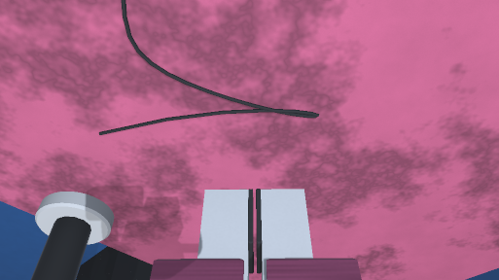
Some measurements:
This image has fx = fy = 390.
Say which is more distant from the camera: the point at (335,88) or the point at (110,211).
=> My answer is the point at (110,211).
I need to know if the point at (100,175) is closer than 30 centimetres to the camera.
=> No
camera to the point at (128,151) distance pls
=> About 42.1 centimetres.
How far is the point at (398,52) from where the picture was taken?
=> Its depth is about 33.8 centimetres.
